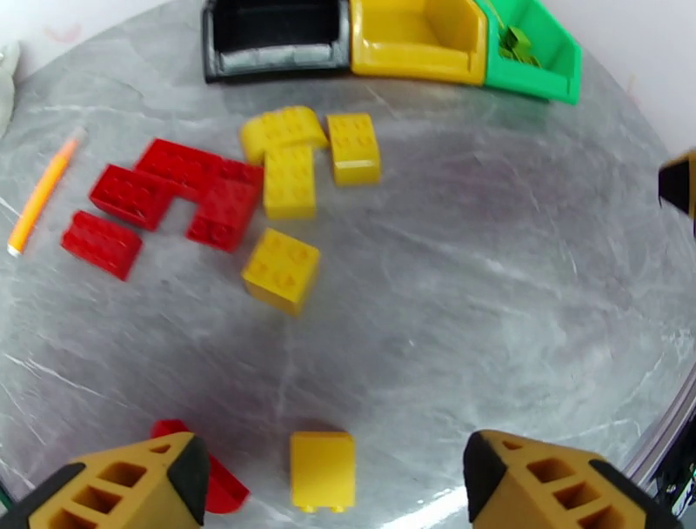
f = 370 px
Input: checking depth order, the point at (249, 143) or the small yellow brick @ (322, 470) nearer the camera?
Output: The small yellow brick @ (322, 470).
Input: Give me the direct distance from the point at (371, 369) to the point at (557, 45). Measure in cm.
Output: 37.7 centimetres.
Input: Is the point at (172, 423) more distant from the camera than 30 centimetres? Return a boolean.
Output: False
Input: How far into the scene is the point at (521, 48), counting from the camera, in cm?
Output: 31.2 centimetres.
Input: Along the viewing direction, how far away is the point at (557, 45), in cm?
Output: 27.5 centimetres.
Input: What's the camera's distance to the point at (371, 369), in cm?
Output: 21.5 centimetres.
